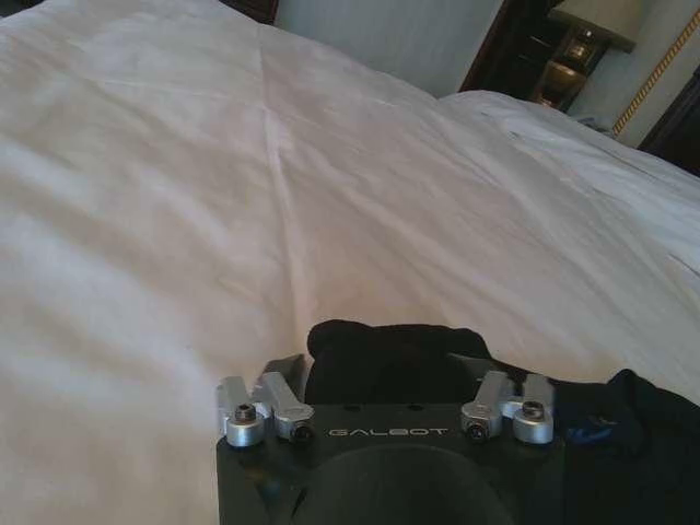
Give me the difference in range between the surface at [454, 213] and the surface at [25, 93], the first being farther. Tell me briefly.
The surface at [454, 213] is farther by 13.7 cm.
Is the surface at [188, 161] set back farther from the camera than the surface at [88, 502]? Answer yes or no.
yes
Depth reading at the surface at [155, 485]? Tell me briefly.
That's 15.2 cm.
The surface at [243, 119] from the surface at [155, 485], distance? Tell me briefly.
39.4 cm or so.
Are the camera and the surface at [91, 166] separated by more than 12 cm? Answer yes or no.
yes
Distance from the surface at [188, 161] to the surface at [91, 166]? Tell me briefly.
7.4 cm or so.
